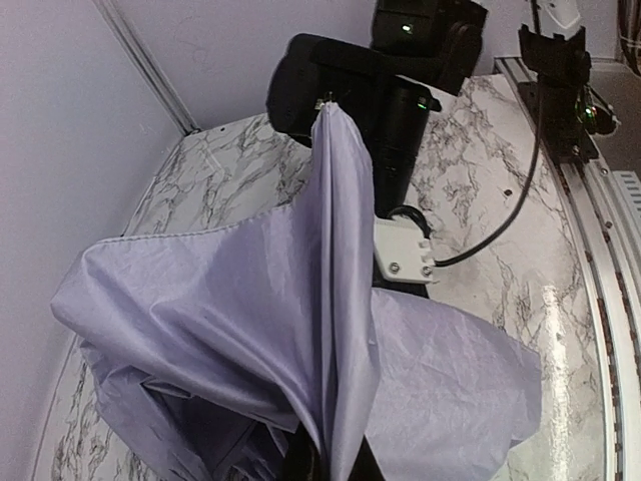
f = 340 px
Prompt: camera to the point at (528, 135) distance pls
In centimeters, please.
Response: 38.6cm from the camera.

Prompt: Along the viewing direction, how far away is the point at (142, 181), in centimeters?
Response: 66.0cm.

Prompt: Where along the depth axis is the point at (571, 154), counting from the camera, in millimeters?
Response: Looks like 338mm.

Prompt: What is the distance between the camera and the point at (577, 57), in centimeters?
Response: Roughly 27.9cm from the viewpoint.

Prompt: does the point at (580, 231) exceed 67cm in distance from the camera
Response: No.

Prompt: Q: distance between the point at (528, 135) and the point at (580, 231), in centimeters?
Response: Close to 16.6cm.

